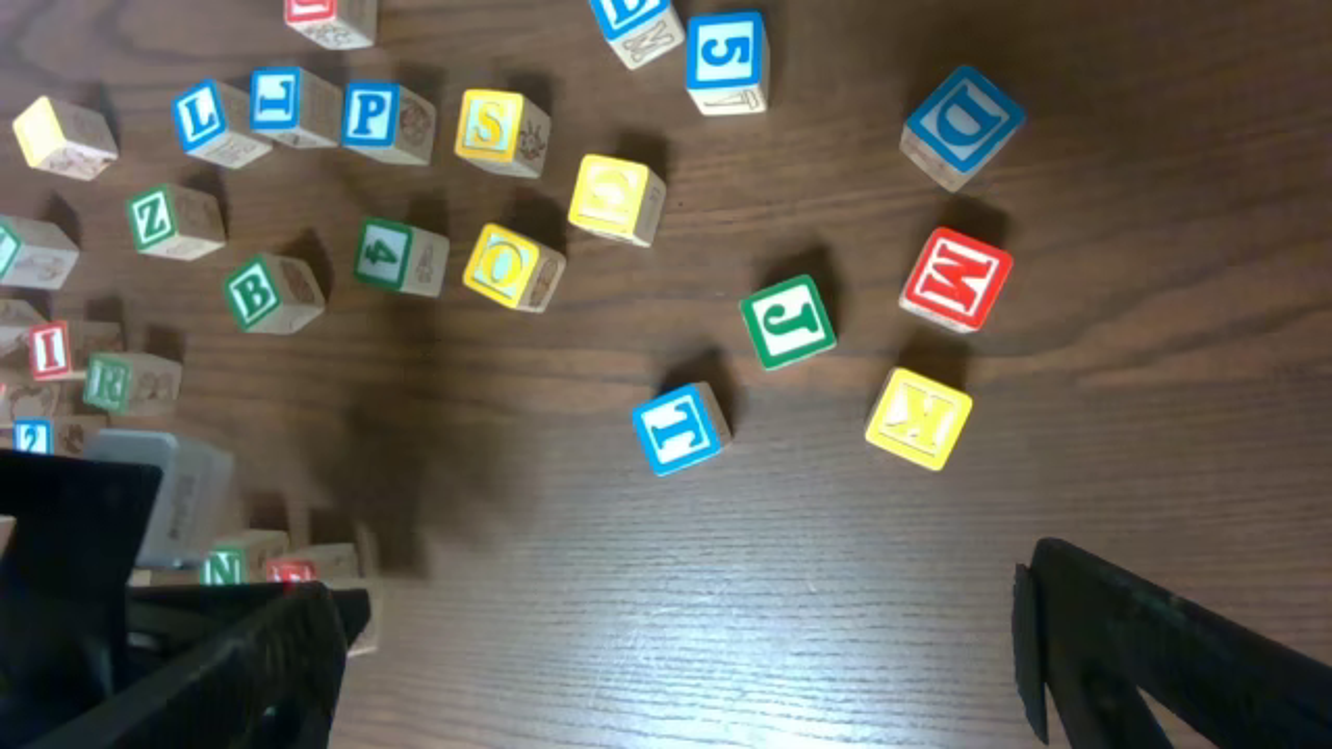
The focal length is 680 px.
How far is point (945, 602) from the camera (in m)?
0.277
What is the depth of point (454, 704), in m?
0.339
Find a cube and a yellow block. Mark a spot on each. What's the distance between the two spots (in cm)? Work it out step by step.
Cube: pixel (63, 132), depth ≈ 37.0 cm
Yellow block: pixel (506, 256), depth ≈ 29.6 cm
Gap in the image plane ≈ 27.5 cm
Depth gap = 37.0 − 29.6 = 7.4 cm
Total distance = √(gap in the image plane² + depth gap²) = √(27.5² + 7.4²) = 28.5 cm
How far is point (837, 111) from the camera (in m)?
0.287
